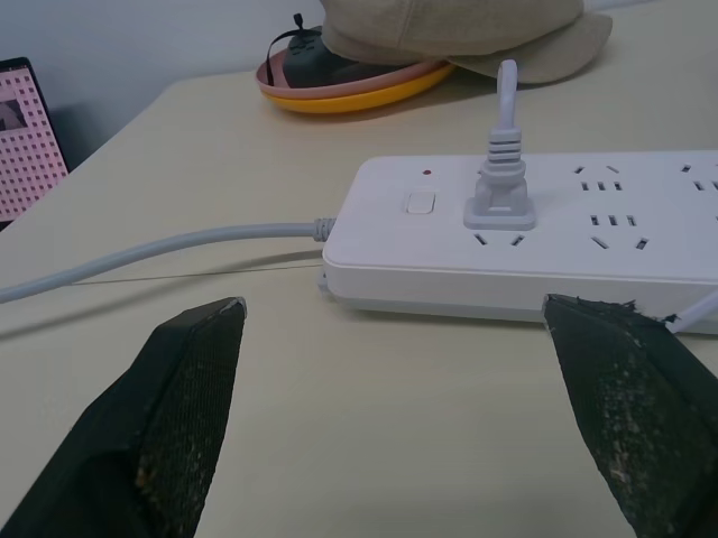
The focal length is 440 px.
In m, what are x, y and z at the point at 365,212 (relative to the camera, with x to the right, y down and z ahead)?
(0.003, -0.028, 0.207)

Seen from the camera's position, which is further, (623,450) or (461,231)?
(461,231)

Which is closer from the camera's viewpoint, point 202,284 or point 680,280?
point 680,280

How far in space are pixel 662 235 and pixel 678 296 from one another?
27 mm

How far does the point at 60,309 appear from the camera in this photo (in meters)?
0.240

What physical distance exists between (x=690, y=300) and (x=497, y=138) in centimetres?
8.8

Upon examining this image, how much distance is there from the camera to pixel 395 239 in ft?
0.614

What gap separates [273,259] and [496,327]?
0.124 m

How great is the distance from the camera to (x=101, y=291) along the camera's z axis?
9.66 inches

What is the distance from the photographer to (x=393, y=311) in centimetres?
18.9

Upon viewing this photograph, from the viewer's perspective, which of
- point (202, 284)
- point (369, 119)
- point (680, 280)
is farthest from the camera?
point (369, 119)

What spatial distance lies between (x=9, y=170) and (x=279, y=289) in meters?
0.676

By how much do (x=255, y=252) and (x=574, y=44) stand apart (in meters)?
0.305

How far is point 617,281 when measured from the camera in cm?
15.3

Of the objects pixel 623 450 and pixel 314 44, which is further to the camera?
pixel 314 44

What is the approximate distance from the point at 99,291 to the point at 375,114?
0.828ft

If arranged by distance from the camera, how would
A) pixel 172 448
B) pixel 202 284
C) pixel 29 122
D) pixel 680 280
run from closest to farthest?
1. pixel 172 448
2. pixel 680 280
3. pixel 202 284
4. pixel 29 122

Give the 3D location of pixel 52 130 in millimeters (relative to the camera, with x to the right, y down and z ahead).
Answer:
(-448, -207, 637)

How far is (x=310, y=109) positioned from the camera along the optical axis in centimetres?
37.6

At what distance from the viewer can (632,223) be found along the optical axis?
6.89 inches

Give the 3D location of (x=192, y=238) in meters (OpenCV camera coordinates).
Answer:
(-0.088, -0.018, 0.234)

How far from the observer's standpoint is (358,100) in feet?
1.167

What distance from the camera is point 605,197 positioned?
18.6 centimetres
